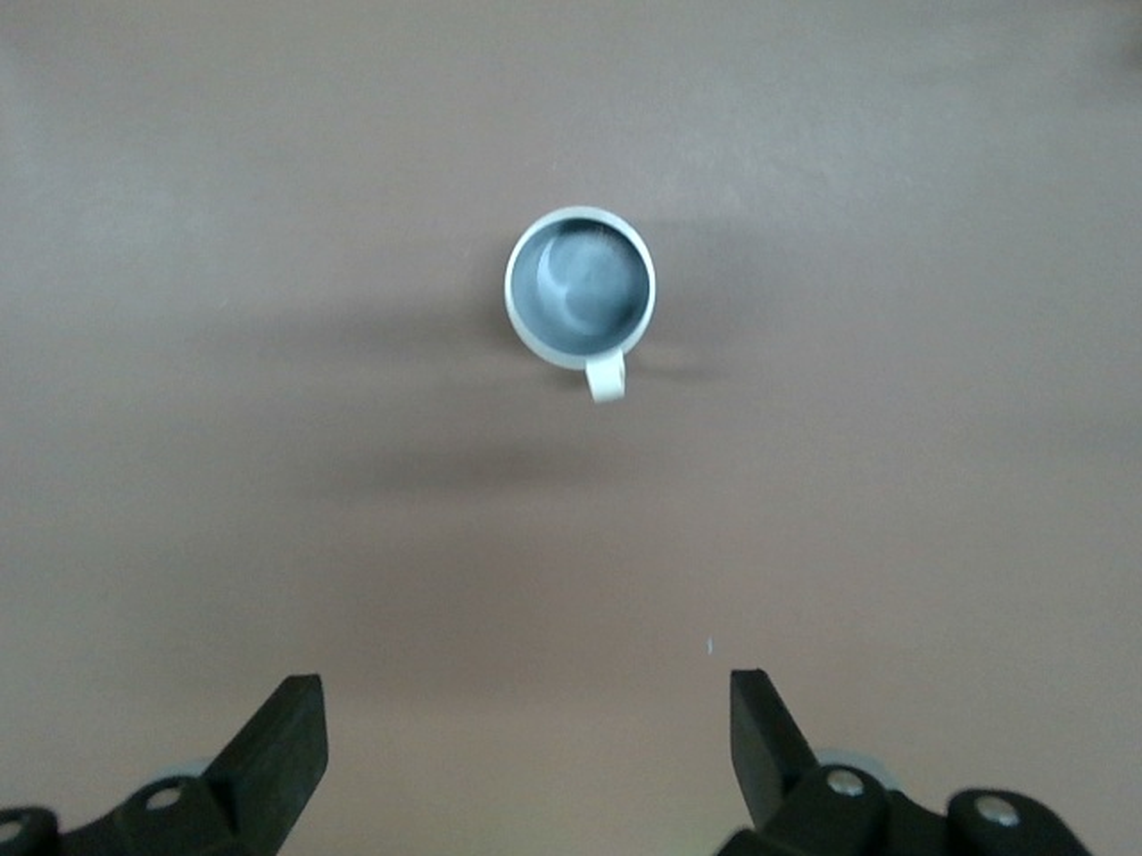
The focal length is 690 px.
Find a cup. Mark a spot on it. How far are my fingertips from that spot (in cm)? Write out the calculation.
Where the fingertips would meet: at (530, 682), depth ≈ 16.4 cm
Cup: at (580, 268), depth ≈ 46.6 cm
Forward = object depth − fingertip depth = 46.6 − 16.4 = 30.2 cm
Right of the fingertips ≈ 1.4 cm
Down from the fingertips ≈ -16.9 cm
Straight-line distance = √(forward² + right² + down²) = √(30.2² + 1.4² + (-16.9)²) = 34.6 cm
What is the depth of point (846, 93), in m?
0.424
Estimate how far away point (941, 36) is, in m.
0.411
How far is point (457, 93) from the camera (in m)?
0.446
